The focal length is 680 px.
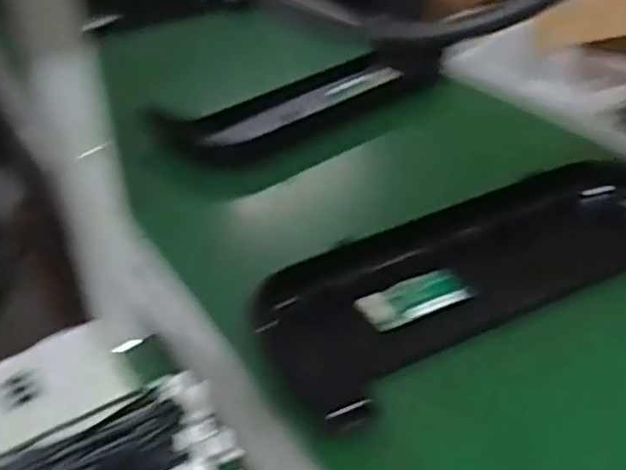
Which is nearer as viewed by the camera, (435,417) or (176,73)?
(435,417)

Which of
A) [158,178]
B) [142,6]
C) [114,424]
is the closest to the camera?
[114,424]

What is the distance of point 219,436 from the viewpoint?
516 millimetres

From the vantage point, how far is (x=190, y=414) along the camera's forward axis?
53.5 cm

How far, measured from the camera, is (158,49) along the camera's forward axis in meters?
1.479

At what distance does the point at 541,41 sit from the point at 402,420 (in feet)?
5.369

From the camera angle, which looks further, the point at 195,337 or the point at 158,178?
the point at 158,178

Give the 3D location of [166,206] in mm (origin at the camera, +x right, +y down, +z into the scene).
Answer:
(-231, -44, 1048)

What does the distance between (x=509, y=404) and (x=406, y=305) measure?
0.435ft

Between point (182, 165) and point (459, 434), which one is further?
point (182, 165)

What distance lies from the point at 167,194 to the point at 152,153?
0.067 metres

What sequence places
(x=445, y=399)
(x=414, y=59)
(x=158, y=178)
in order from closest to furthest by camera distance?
(x=445, y=399), (x=158, y=178), (x=414, y=59)

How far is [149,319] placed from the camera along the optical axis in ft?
2.093

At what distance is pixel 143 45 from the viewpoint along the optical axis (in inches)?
57.83

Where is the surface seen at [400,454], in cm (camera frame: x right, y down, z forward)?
(7.2, 18.3, 56.4)

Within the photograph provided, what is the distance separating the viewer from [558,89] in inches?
65.32

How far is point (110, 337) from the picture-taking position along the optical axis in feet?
2.045

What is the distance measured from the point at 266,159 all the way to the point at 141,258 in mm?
508

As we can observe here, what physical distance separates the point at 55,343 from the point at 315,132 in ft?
2.074

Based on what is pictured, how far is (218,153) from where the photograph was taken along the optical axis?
106.6cm

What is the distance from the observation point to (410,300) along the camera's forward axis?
0.680m

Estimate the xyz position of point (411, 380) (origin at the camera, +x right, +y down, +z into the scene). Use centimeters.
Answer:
(8.5, 13.0, 60.6)

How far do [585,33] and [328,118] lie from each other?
3.592ft
